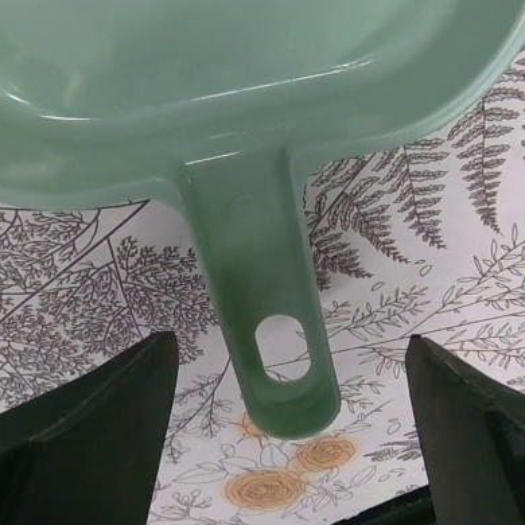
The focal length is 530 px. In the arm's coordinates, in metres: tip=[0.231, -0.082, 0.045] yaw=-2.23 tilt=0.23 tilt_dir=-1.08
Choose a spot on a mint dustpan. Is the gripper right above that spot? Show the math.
Mint dustpan: at (69, 82)
Spot straight below the gripper: (283, 277)
Offset right in the picture ≈ -0.052 m
Offset up in the picture ≈ 0.065 m
Picture right, in the arm's axes = (cos(yaw), sin(yaw)) = (cos(-2.23), sin(-2.23)) = (-0.612, -0.790)
Picture up, in the arm's axes = (-sin(yaw), cos(yaw)) = (0.790, -0.612)
Move = offset right × picture right + offset up × picture up = -0.052 × (-0.612, -0.790) + 0.065 × (0.790, -0.612) = (0.083, 0.001) m
New position = tip + move = (0.231, -0.082) + (0.083, 0.001) = (0.314, -0.081) m
Length of the move = √(0.083² + 0.001²) = 0.083 m
Lined up (within 0.02 m)? 0.083 ≥ 0.02, so no
